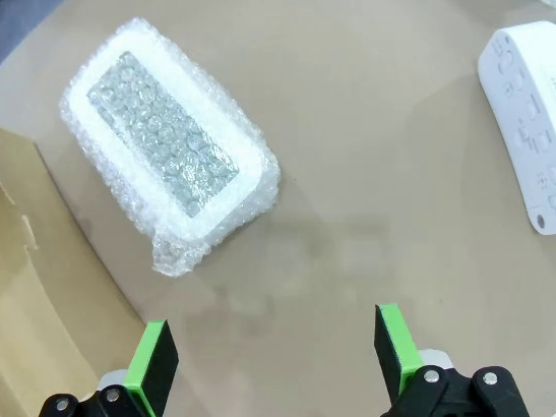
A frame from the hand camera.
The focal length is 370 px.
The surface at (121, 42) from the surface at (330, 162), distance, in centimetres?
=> About 16.1 centimetres
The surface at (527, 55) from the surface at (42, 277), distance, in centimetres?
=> About 31.5 centimetres
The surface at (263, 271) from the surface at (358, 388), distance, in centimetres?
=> About 10.5 centimetres
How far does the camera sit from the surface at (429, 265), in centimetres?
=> About 23.4 centimetres
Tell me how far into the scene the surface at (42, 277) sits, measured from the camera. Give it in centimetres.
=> About 18.3 centimetres
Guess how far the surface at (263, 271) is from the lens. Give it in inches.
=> About 9.8 inches
